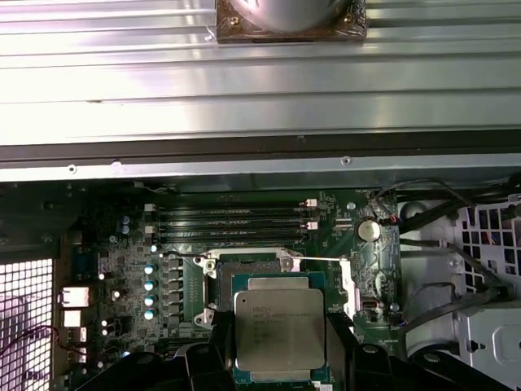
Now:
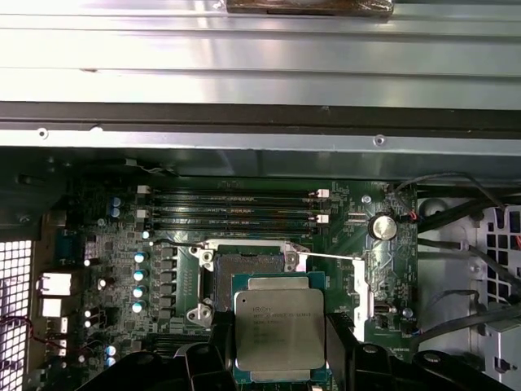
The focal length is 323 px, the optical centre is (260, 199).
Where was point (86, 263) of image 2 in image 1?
[101, 277]
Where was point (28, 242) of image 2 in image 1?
[50, 260]
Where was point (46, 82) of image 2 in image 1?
[57, 114]
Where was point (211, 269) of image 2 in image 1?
[214, 276]
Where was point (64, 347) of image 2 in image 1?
[85, 354]
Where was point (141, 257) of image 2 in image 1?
[150, 269]
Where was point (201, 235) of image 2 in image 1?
[204, 246]
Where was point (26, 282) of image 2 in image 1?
[49, 296]
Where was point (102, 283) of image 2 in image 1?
[117, 294]
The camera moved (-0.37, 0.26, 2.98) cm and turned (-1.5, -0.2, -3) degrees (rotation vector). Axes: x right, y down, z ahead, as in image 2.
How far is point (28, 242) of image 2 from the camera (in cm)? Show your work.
In image 1: (50, 260)
Lens distortion: small
Without the rotation = (50, 260) rotated by (1.5, 0.2, 3) degrees = (50, 240)
Disparity in x = 50 - 28 = 22 px
Pixels from centre = 50 - 260 = -210 px
Depth = (focal length * move right - pixels from centre * move ahead) / disparity = (323 * (-0.37) - (-210) * 2.98) / 22 = (-119.51 - (-625.8)) / 22 = 506.29 / 22 = 23.0 cm
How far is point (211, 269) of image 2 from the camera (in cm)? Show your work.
In image 1: (214, 276)
Lens distortion: small
Without the rotation = (214, 276) rotated by (1.5, 0.2, 3) degrees = (212, 265)
Disparity in y = 265 - 269 = -4 px, too small to triangulate
Estimated depth ~ 27.3 cm
